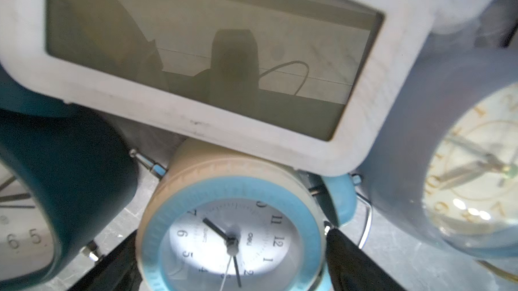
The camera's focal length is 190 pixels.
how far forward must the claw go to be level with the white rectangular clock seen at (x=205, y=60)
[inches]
0.3 in along the approach axis.

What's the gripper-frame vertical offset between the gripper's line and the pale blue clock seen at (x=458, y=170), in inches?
Offset is 1.5 in up.

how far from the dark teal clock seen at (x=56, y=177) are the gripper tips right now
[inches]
About 3.3 in from the dark teal clock seen at (x=56, y=177).

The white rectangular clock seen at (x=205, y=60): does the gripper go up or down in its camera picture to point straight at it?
In the picture, up.

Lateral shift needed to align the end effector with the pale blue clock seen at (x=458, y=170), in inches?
Best guess: 3.6 in to the right.

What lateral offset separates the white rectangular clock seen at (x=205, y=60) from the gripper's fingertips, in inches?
Should be 0.5 in to the left.

